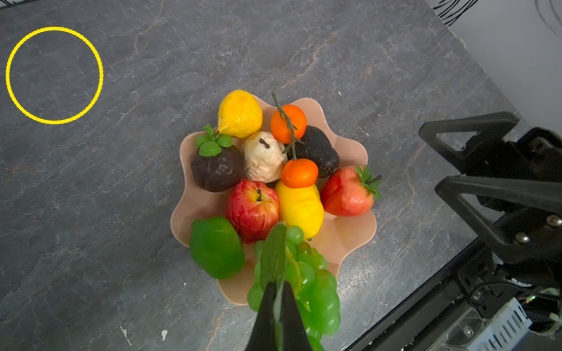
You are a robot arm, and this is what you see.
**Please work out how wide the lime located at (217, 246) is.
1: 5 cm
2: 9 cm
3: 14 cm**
1: 5 cm

